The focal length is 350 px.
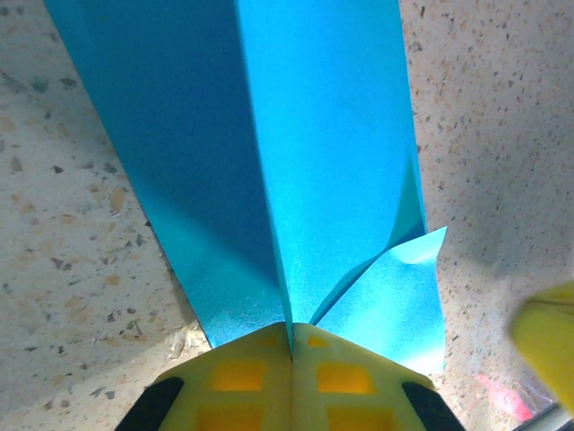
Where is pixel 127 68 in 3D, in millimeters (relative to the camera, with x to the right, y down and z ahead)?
(-35, -33, 77)

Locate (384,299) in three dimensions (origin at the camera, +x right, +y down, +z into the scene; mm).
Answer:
(40, 35, 143)

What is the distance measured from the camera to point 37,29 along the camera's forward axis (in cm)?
6.7

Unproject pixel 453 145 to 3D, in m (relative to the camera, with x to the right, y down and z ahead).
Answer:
(0.071, -0.030, 0.149)

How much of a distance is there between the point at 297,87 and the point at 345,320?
3.37 inches

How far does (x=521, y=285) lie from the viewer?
0.219 meters

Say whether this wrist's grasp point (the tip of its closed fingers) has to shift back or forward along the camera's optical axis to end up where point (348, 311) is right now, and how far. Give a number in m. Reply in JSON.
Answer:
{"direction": "forward", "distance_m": 0.040}

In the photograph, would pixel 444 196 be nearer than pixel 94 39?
No

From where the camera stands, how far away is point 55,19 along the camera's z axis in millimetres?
68

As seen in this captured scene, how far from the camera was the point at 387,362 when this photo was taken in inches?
2.76

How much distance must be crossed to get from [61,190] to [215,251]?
0.040 meters

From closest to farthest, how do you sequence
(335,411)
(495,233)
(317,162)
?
(335,411)
(317,162)
(495,233)

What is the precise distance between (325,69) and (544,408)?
1.167 ft

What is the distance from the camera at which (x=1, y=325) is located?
0.242ft

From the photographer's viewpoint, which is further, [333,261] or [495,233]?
[495,233]

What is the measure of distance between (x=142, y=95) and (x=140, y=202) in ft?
0.082

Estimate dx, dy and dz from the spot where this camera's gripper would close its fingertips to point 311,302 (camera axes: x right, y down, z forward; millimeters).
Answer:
(7, -4, 30)

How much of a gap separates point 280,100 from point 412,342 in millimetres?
124

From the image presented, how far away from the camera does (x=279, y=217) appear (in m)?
0.109

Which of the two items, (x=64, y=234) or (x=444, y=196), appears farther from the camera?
(x=444, y=196)

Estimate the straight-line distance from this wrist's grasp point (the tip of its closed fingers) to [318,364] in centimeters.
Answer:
2.4

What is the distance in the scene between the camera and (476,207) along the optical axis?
0.558ft

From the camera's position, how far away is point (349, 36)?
10.7 centimetres

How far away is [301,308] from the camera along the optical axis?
12.1cm

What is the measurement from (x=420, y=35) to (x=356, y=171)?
0.055 metres

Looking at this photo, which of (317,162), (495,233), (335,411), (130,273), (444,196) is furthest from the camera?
(495,233)

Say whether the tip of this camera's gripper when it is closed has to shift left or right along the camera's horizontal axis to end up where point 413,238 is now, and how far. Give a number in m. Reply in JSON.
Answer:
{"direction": "right", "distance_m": 0.052}
